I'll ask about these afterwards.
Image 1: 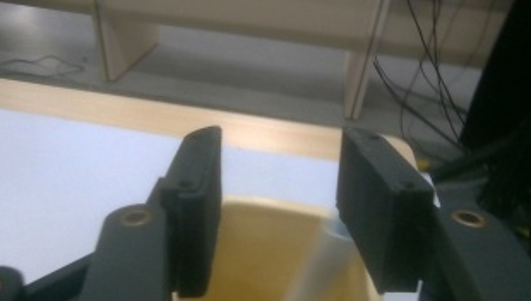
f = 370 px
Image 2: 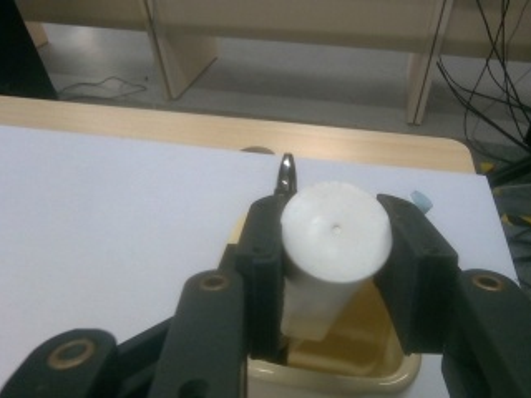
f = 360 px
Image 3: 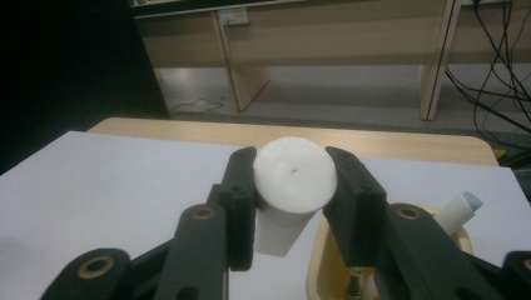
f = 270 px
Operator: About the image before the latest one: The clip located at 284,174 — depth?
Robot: ~16 cm
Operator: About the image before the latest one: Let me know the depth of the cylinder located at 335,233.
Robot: ~9 cm
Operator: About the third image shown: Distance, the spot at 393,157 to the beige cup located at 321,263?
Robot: ~30 cm
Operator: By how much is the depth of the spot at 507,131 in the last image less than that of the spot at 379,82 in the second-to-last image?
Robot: 56 cm
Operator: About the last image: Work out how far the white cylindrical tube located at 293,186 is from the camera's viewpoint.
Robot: ~9 cm
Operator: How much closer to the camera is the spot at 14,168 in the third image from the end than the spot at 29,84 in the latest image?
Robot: 62 cm
